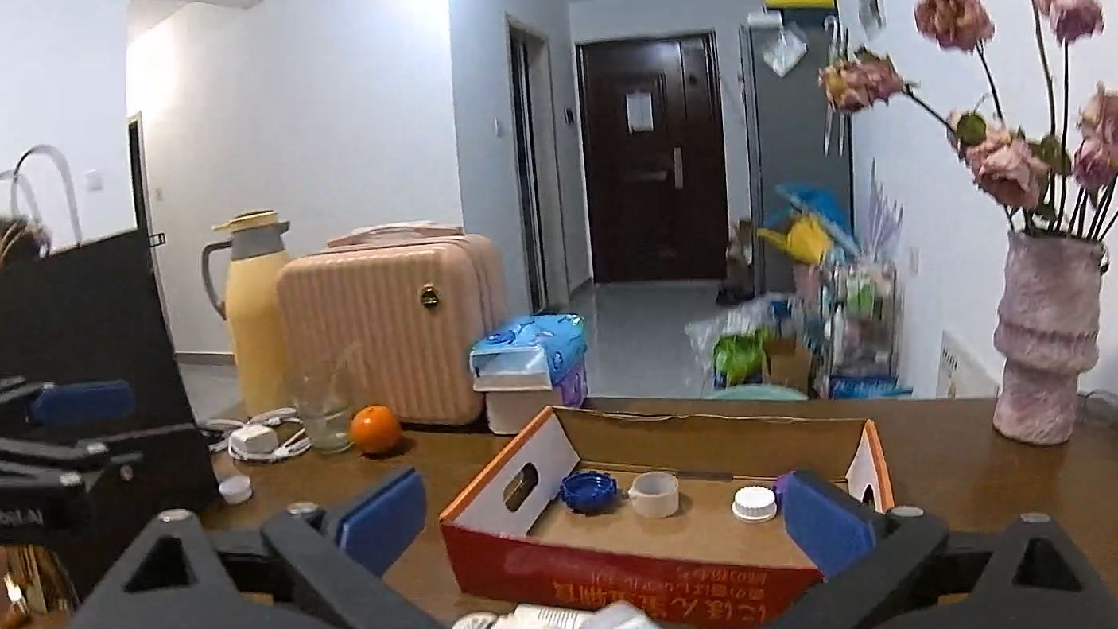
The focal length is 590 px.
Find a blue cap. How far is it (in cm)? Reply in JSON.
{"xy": [588, 491], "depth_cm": 54.1}
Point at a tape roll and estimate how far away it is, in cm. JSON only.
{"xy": [655, 492], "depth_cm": 54.4}
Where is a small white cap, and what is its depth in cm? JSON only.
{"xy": [236, 488], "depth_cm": 56.2}
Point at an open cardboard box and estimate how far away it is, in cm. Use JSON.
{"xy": [630, 570], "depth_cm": 37.1}
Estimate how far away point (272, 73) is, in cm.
286.7
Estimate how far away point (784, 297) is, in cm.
292.0
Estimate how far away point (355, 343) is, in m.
0.71
